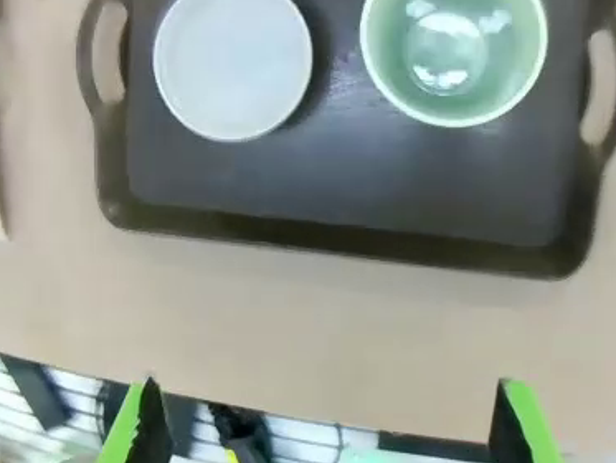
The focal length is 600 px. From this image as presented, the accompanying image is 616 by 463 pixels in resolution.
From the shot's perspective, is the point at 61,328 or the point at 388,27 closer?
the point at 388,27

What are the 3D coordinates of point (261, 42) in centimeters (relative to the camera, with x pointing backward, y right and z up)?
(-40.1, -3.2, 13.1)

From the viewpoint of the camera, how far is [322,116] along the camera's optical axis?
447 mm

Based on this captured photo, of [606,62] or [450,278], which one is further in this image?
[450,278]

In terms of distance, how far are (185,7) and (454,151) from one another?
0.222 meters

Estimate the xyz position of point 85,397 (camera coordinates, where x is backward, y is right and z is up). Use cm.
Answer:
(-75.0, -30.2, -22.3)

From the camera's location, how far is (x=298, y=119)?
0.452m

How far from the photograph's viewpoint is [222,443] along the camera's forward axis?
0.669m

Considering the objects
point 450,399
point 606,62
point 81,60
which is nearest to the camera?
point 606,62

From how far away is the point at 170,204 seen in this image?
0.492 metres

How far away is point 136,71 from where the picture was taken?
0.469 meters

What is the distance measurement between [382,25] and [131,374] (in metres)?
0.408

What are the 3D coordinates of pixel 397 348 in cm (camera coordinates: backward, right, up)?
(-48.5, 7.4, -9.6)

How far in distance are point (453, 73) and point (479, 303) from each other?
0.181m

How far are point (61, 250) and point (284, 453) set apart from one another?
37.0cm

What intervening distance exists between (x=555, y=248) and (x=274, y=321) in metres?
0.237

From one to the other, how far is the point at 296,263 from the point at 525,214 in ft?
0.612

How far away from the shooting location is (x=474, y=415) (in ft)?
1.590

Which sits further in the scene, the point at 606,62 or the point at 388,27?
the point at 606,62

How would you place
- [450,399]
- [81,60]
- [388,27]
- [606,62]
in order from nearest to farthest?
[388,27], [606,62], [81,60], [450,399]

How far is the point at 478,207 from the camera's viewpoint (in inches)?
17.37

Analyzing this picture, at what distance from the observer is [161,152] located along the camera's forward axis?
48.3cm

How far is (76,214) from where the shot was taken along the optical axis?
51.8cm
